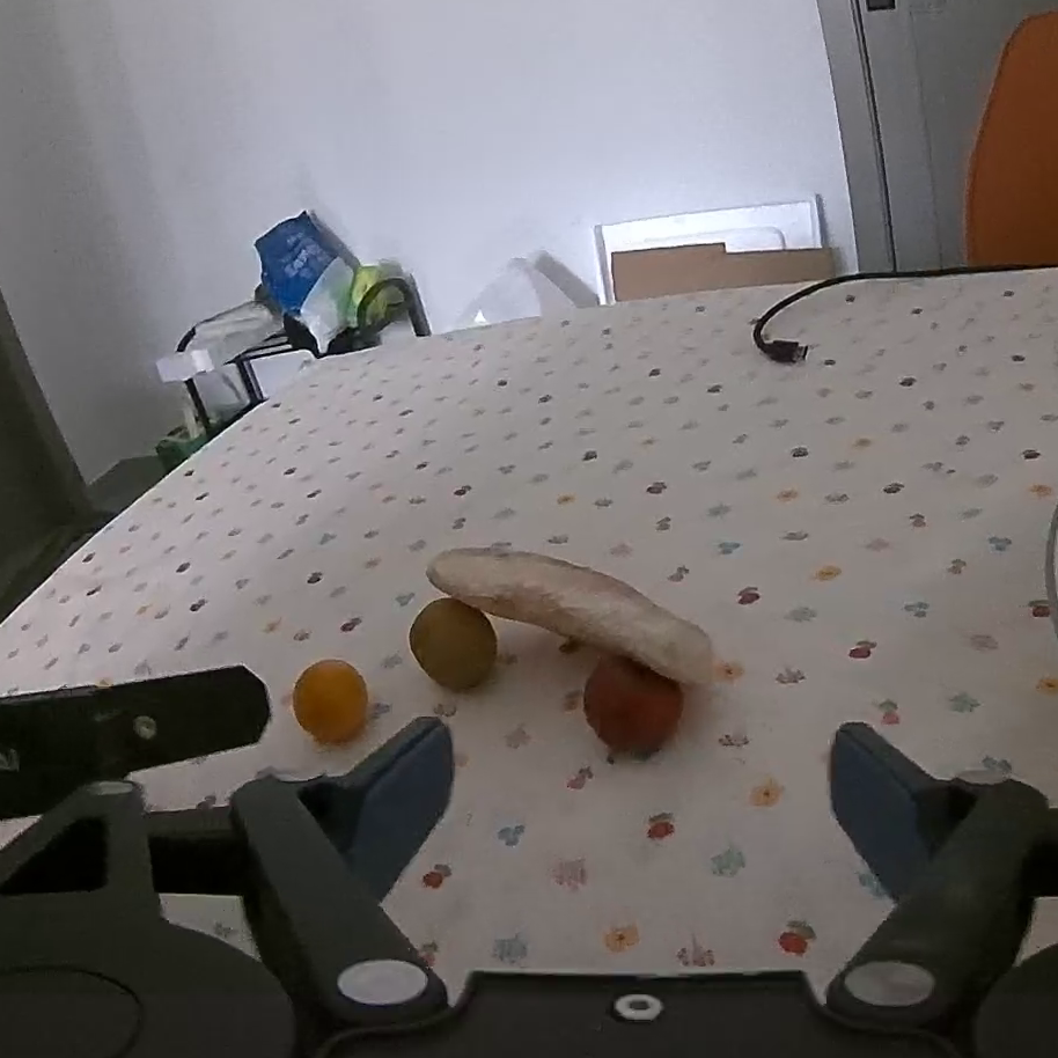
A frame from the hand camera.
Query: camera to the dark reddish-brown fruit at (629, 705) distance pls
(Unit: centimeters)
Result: 21.5 centimeters
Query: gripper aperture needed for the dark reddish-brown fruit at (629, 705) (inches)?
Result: 1.0 inches
